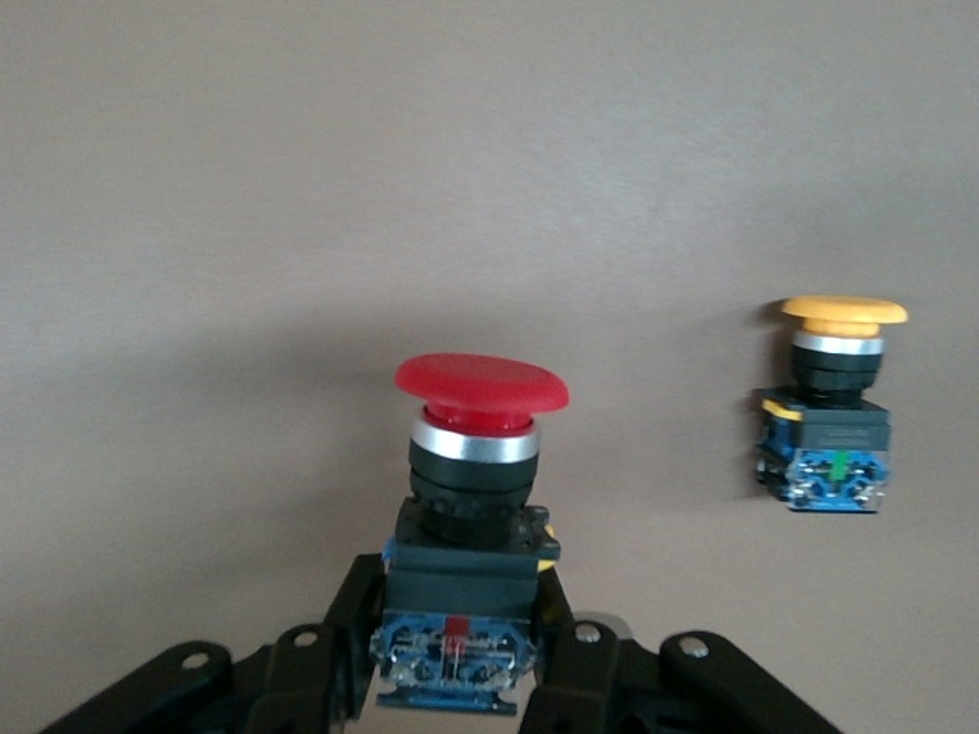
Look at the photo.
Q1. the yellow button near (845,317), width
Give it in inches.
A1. The width of the yellow button near (845,317) is 0.5 in.

